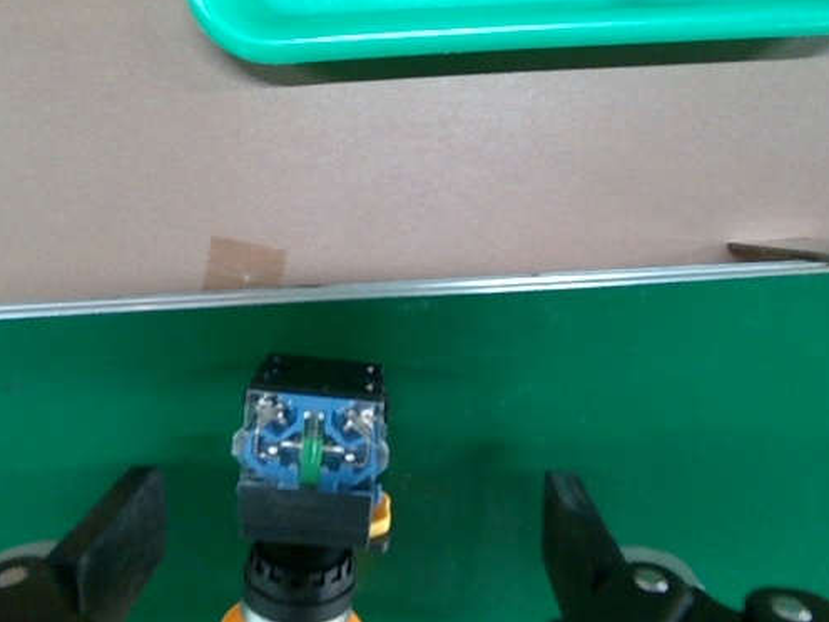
Prompt: What's the distance between the gripper's fingertips and the yellow-orange-capped button near x=305, y=492 in centimeters? Number only.
Response: 3.1

